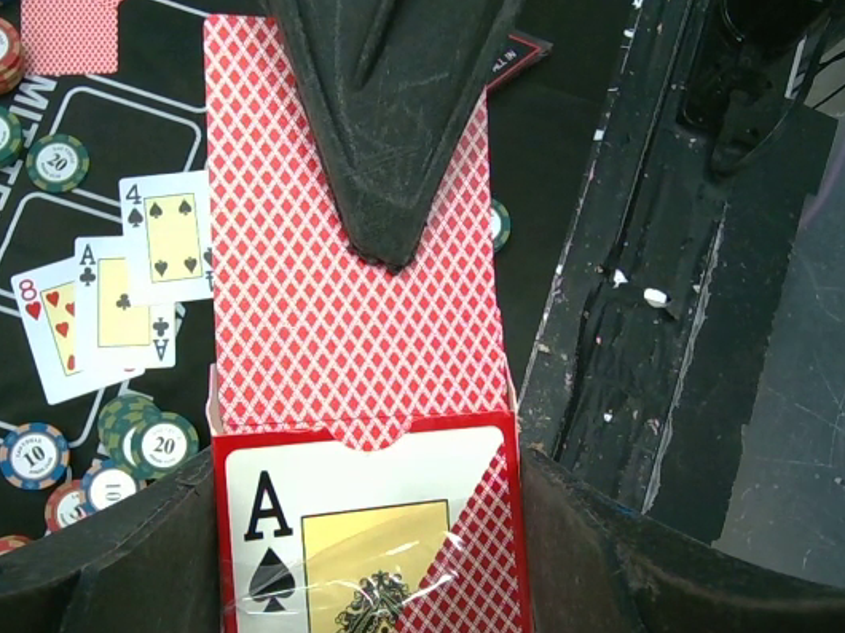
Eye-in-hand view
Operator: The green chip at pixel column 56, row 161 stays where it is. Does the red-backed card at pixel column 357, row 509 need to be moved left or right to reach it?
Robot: left
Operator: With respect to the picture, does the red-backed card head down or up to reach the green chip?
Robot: up
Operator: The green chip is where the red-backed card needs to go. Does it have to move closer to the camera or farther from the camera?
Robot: farther
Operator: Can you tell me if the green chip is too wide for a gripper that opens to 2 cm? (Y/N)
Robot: Y
